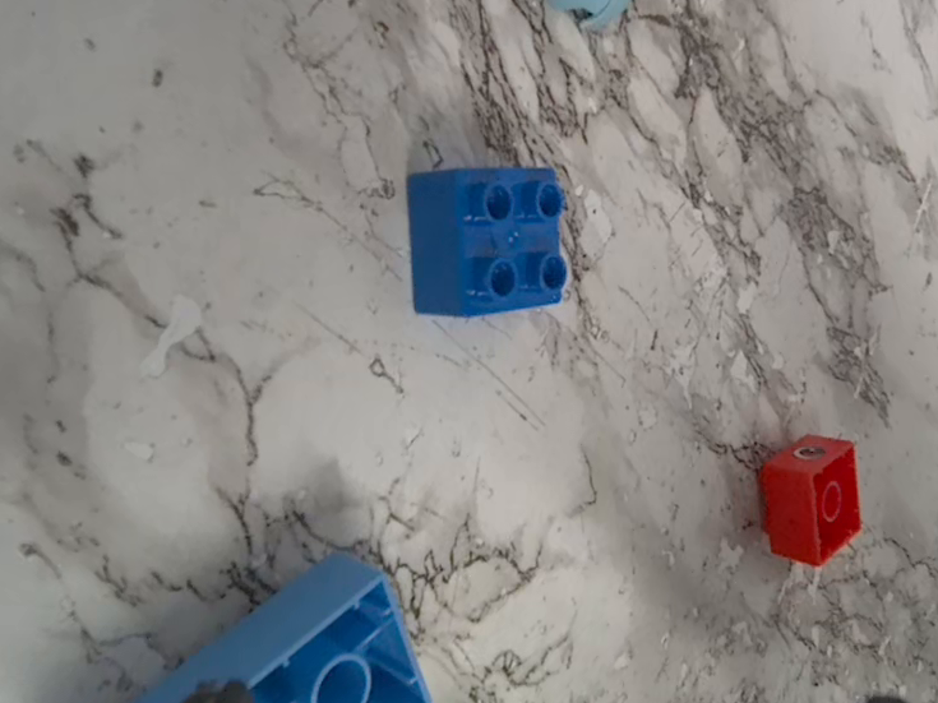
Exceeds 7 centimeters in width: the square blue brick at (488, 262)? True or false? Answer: False.
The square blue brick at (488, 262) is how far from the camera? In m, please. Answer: 0.191
